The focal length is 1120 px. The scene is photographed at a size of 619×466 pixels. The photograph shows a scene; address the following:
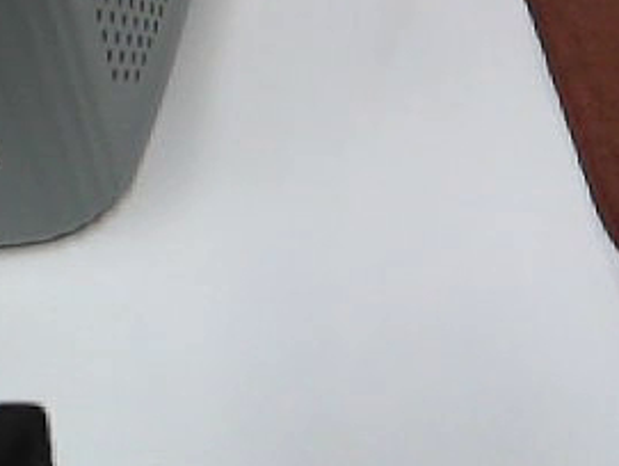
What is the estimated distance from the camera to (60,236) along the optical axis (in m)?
0.46

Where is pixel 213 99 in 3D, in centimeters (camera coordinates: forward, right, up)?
(50.3, -4.3, 6.0)

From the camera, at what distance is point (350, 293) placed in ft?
1.42

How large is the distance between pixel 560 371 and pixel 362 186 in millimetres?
114

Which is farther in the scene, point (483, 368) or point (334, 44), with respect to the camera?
point (334, 44)

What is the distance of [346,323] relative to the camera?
1.395 ft

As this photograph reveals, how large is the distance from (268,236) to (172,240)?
0.04 m

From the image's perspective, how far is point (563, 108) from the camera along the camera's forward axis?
0.49m

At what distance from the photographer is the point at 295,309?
1.415 feet

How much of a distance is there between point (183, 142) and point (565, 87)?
6.66 inches

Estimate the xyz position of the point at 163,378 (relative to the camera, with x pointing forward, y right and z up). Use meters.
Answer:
(0.416, -0.053, -0.053)

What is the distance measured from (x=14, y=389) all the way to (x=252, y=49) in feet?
0.63

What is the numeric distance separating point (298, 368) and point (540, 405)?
3.46 inches

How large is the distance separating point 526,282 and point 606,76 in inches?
4.72

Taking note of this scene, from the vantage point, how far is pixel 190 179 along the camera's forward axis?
0.47 metres

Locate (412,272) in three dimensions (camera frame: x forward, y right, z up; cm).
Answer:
(43.8, 4.0, -1.6)

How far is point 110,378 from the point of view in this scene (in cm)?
41.9

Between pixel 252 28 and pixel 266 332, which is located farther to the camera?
pixel 252 28

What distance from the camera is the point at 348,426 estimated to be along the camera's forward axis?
400 mm

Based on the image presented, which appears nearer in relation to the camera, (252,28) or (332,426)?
(332,426)

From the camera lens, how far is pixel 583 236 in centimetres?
44.3
